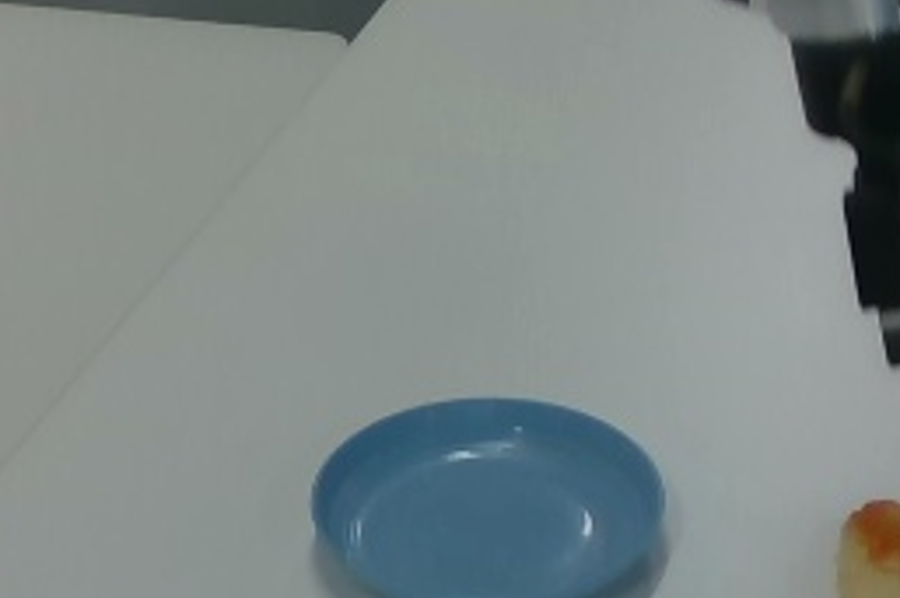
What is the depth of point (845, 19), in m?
0.966
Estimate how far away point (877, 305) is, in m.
1.009
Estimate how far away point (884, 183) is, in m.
0.997
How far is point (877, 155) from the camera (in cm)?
100.4
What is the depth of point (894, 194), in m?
0.984
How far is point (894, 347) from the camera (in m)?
1.038
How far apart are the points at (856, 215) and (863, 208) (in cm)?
0.4
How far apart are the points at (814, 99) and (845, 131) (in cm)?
2.1
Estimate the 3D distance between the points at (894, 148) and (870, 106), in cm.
2.4
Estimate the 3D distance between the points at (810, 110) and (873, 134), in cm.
3.5
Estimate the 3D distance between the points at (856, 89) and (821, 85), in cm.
1.8
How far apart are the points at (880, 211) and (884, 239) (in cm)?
1.5
